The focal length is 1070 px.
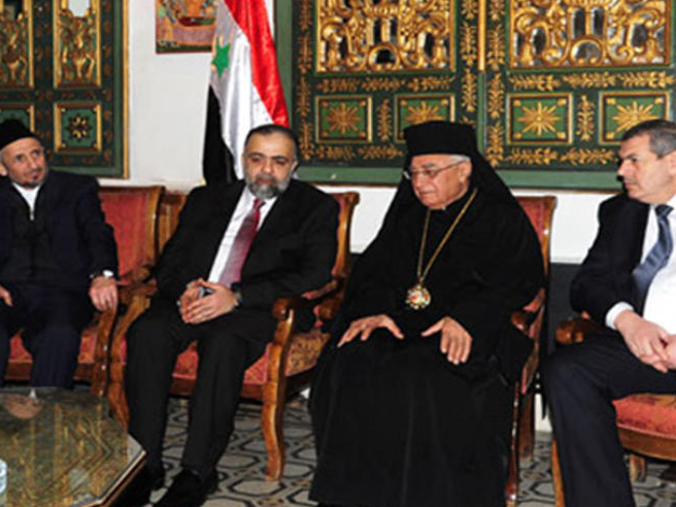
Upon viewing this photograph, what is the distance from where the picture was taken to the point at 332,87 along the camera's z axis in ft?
15.9

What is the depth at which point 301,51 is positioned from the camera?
491 cm

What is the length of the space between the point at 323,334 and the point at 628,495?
53.6 inches

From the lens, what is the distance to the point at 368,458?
3.46 meters

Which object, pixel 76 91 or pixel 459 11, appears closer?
pixel 459 11

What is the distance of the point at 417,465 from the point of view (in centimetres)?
338

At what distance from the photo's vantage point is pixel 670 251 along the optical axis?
11.1ft

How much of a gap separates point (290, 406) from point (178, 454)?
0.86 m

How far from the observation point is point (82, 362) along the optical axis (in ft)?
13.1

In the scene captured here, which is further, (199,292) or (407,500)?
(199,292)

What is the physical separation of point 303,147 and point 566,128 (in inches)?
48.2

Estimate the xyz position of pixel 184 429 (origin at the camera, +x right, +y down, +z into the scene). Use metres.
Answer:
(-0.67, 0.76, 4.61)

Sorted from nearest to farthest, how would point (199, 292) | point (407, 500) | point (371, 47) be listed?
1. point (407, 500)
2. point (199, 292)
3. point (371, 47)

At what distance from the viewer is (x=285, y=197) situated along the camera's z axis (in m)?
4.23

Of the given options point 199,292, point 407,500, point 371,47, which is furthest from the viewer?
point 371,47

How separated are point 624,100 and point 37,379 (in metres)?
2.53

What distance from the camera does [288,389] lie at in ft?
12.7

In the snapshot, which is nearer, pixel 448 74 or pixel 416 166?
pixel 416 166

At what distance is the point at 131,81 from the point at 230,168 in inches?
33.0

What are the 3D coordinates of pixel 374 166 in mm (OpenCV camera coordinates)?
(164, -392, 4812)

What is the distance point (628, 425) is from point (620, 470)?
14 centimetres

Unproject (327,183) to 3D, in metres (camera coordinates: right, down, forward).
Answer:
(-0.05, -0.32, 4.91)

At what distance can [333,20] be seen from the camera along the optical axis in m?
4.82
